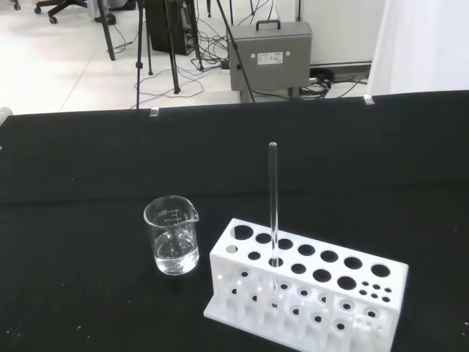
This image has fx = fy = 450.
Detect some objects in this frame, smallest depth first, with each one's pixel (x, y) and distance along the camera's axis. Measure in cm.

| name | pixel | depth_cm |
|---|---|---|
| glass stirring rod | [272, 146] | 45.9 |
| white test tube rack | [322, 296] | 57.6 |
| glass beaker | [170, 220] | 66.1 |
| white curtain | [423, 45] | 170.0 |
| gray metal box | [272, 57] | 243.5 |
| black cable | [303, 91] | 275.2 |
| black speaker | [183, 41] | 317.5 |

